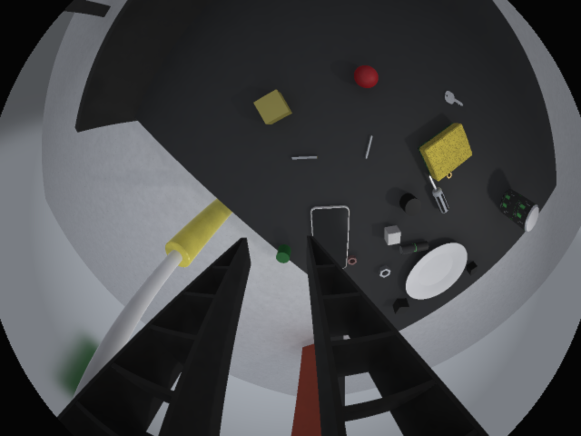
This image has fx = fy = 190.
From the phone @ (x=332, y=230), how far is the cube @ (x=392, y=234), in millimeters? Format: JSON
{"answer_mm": 124}
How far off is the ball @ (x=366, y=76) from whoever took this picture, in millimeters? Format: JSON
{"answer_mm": 217}
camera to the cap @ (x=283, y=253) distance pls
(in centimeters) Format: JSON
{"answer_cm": 39.3}
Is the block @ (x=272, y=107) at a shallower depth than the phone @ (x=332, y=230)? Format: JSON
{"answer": true}
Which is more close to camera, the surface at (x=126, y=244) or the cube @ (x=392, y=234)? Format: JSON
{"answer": "cube @ (x=392, y=234)"}
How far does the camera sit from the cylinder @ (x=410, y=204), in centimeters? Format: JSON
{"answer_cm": 30.8}
